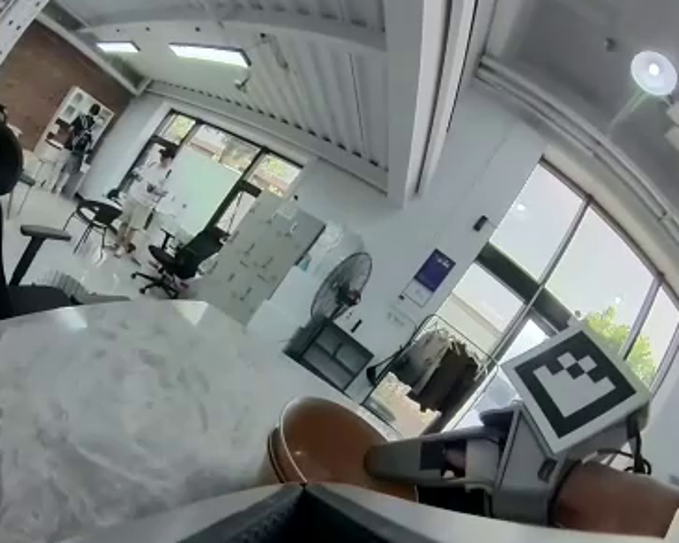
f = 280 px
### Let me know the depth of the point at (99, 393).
It's roughly 15.0 cm from the lens.

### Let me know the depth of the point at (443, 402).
It's roughly 281.6 cm from the lens.

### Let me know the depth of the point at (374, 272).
It's roughly 352.3 cm from the lens.

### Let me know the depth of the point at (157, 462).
It's roughly 13.3 cm from the lens.

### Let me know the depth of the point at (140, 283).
It's roughly 304.5 cm from the lens.

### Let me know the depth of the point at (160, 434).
It's roughly 15.8 cm from the lens.

